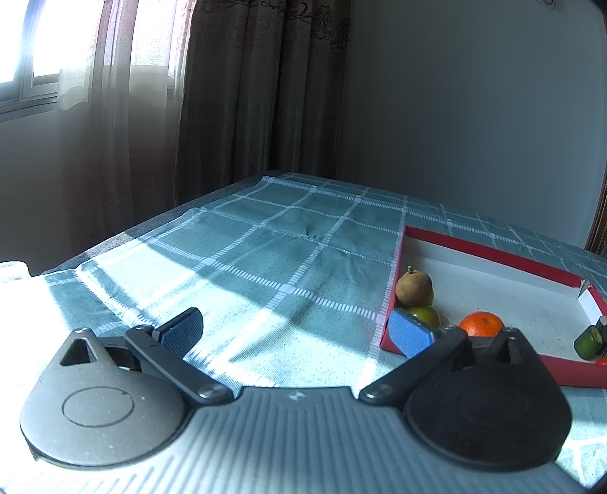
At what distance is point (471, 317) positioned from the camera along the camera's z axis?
18.8cm

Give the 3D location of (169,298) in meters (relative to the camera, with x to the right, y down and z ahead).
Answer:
(-0.111, 0.049, 0.225)

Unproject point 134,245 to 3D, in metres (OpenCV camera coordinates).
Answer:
(-0.195, 0.004, 0.298)

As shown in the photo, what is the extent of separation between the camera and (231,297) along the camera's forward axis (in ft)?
0.780

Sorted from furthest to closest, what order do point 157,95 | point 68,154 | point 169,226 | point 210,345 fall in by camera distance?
1. point 157,95
2. point 68,154
3. point 169,226
4. point 210,345

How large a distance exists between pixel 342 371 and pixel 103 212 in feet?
2.358

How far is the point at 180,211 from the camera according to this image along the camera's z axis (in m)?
0.412

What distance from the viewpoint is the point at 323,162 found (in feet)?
4.254

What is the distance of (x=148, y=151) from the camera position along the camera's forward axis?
659mm

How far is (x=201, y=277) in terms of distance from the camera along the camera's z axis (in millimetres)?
260

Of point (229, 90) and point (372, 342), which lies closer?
point (372, 342)

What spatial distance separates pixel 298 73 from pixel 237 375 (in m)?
1.010

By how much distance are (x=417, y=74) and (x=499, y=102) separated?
1.271ft

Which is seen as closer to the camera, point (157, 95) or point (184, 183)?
point (157, 95)

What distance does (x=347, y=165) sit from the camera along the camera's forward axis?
1.338 m

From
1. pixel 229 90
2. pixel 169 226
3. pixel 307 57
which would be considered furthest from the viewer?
pixel 307 57

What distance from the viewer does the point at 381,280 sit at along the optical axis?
0.286 metres

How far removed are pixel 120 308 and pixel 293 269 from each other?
17.2 cm

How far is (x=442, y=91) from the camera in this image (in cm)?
97.1

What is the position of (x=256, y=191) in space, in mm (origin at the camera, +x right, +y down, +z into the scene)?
(-78, -96, 528)

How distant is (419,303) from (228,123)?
786 millimetres

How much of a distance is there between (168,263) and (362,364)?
0.702 ft

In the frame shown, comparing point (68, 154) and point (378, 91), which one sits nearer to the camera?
point (68, 154)
